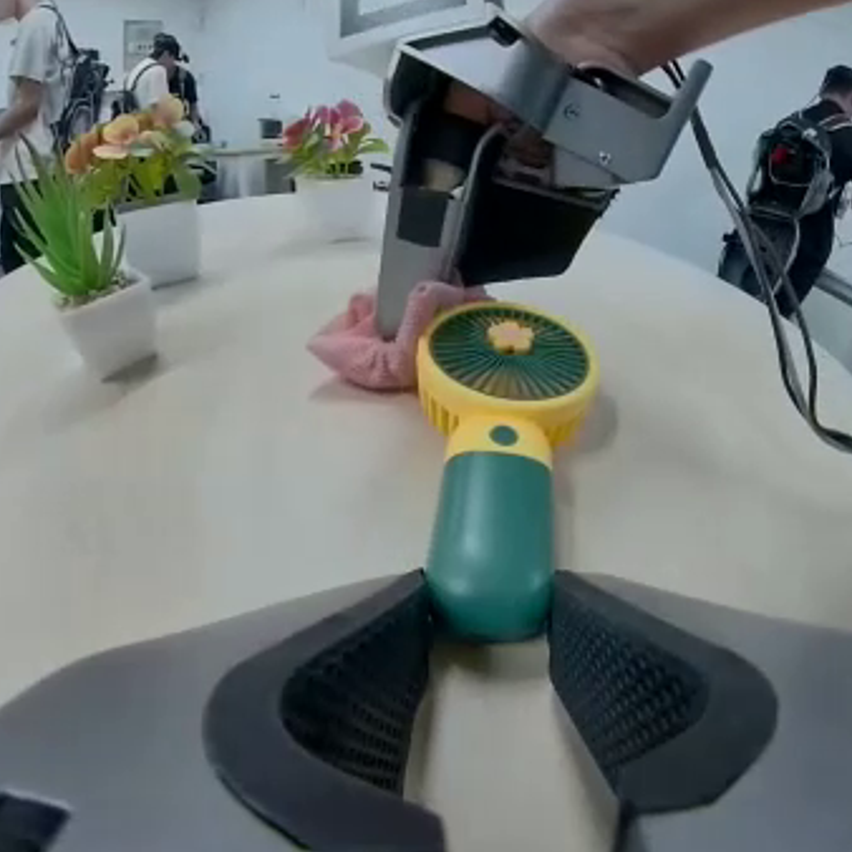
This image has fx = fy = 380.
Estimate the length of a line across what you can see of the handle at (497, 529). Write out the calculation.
True size ≈ 3.4 cm
Edge pixels: (434, 529), (553, 529)
Size in pixels = 553 - 434 = 119 px
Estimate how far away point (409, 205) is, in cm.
14.9
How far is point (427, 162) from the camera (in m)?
0.145
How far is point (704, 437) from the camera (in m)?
0.201
